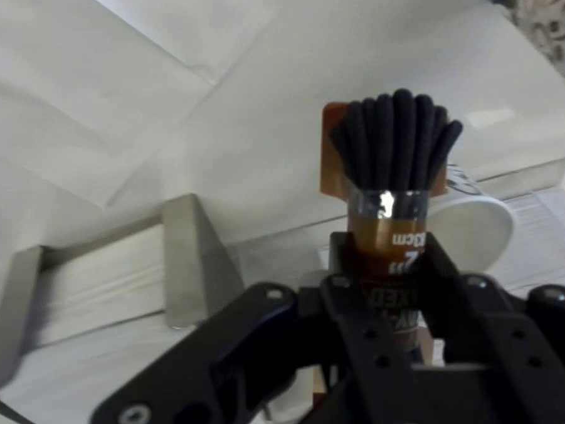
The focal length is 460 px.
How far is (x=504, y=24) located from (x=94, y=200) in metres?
0.30

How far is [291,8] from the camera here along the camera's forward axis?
0.870 ft

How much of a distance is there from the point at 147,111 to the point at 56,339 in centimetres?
14.5

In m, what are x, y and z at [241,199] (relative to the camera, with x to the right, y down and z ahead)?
(-0.032, -0.009, 0.354)

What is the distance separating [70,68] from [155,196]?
0.337ft

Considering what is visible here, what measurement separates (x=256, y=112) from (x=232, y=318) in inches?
8.56

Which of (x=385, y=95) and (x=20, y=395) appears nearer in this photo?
(x=385, y=95)

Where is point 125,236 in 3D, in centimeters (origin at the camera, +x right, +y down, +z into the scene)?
(-11.2, 1.8, 33.2)

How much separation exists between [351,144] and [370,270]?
43 millimetres

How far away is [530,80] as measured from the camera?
33.8 cm

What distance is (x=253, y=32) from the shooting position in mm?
270

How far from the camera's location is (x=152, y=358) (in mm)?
268

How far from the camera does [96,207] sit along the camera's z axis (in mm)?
330

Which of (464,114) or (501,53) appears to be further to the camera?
(464,114)

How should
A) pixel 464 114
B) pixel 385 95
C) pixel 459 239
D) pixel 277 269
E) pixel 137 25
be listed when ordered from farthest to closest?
pixel 277 269
pixel 464 114
pixel 459 239
pixel 137 25
pixel 385 95

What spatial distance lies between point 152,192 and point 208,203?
0.04 metres

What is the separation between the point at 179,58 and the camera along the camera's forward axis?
0.27m

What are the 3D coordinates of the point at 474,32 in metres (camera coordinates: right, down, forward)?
(0.126, -0.118, 0.300)

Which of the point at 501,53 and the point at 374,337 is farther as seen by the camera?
the point at 501,53

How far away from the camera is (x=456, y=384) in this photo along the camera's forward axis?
90 mm

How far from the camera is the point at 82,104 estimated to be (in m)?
0.28

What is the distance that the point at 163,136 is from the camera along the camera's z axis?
0.30 metres

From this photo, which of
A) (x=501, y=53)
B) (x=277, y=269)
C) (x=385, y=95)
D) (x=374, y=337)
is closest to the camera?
(x=374, y=337)
